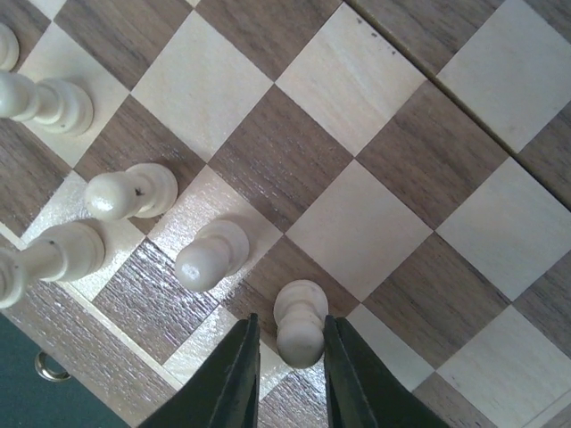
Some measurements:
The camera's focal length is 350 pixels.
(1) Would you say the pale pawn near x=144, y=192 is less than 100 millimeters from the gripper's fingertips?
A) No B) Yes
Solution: B
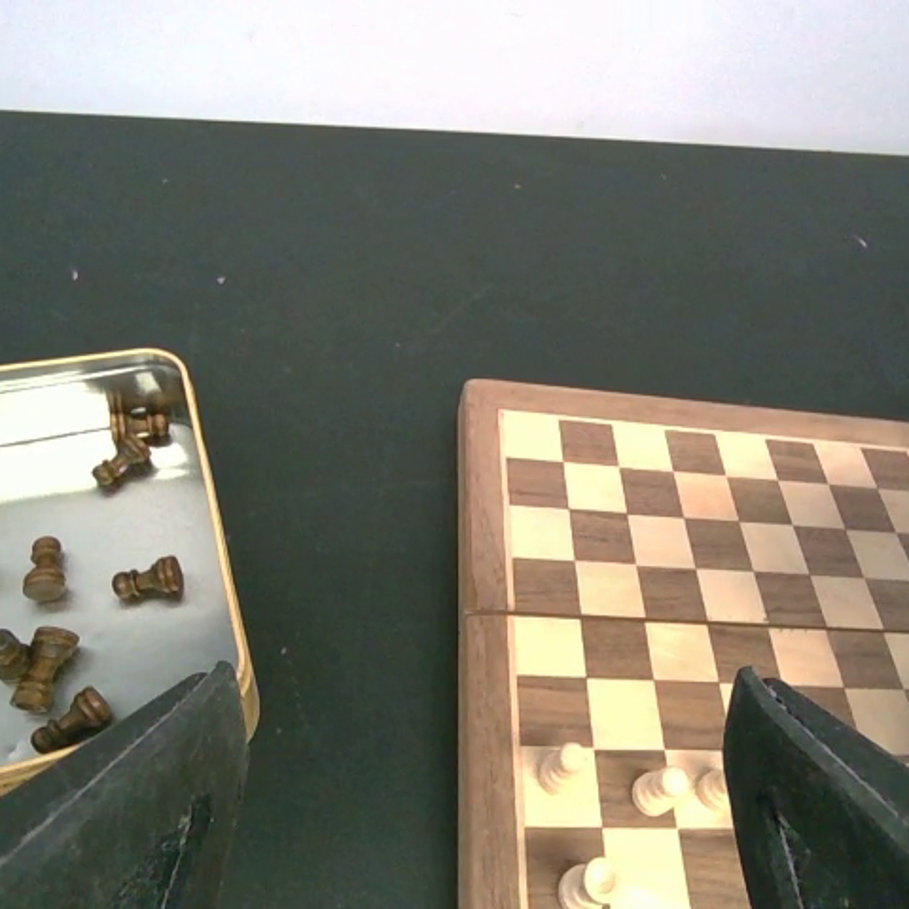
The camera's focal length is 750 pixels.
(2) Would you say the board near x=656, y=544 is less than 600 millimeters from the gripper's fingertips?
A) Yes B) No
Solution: A
